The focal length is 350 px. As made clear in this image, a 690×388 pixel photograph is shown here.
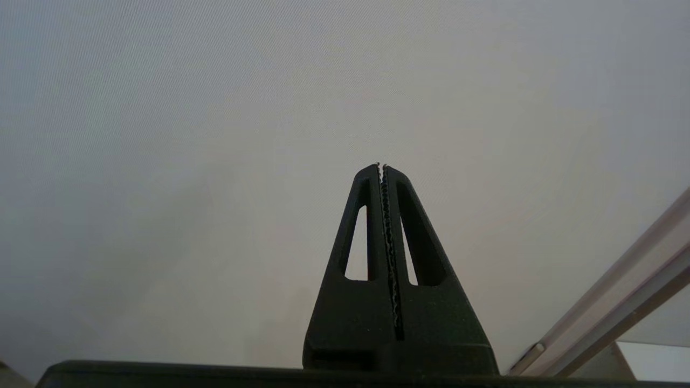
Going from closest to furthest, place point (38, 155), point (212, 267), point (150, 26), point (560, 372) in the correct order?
point (150, 26), point (38, 155), point (212, 267), point (560, 372)

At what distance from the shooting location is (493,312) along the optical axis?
1.752ft

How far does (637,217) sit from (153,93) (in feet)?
1.649

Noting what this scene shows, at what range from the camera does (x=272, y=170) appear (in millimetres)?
321

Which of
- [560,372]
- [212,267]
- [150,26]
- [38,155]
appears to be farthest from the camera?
[560,372]

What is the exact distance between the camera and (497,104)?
0.929 ft

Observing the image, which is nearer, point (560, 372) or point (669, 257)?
point (669, 257)

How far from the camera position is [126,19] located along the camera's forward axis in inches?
9.01

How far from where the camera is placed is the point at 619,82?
0.274m

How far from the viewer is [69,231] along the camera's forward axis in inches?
14.48

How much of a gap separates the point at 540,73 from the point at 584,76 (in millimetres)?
36

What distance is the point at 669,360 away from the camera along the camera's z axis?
55.8cm

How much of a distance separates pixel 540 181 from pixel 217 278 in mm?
387

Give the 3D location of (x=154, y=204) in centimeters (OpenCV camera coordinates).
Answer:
(-19.0, 0.8, 34.5)

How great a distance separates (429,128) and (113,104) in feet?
0.837

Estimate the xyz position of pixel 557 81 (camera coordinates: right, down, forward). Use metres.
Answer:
(0.166, -0.091, 0.271)

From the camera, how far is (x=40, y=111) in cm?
27.1

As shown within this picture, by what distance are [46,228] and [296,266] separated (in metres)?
0.268

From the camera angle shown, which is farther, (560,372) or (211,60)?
(560,372)

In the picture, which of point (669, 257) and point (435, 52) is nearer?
point (435, 52)

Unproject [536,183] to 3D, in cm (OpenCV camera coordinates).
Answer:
(19.0, -1.3, 34.6)

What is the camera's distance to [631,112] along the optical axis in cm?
29.4

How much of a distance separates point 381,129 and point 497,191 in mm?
144
